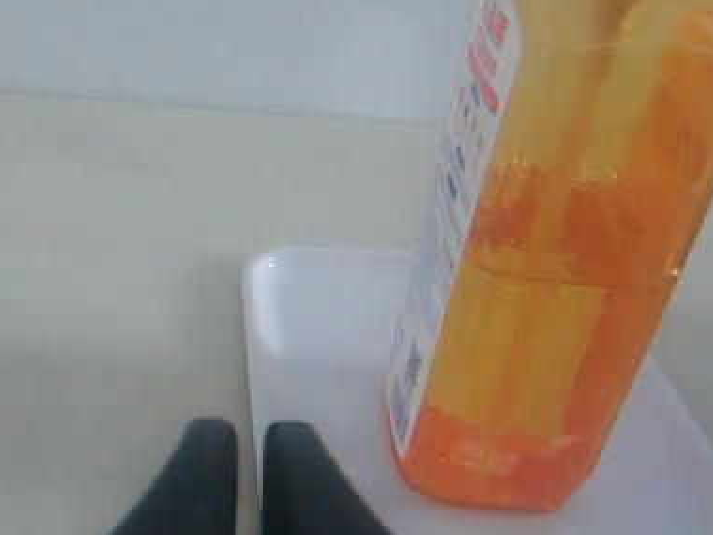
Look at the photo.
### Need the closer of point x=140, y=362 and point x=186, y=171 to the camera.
point x=140, y=362

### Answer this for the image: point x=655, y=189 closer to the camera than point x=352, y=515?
nope

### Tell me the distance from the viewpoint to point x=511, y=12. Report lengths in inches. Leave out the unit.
11.5

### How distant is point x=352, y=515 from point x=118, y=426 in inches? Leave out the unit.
12.2

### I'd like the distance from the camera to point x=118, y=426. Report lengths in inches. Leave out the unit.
15.2

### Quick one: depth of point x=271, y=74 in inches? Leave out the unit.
26.9

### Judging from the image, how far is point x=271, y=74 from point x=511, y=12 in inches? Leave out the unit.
16.2

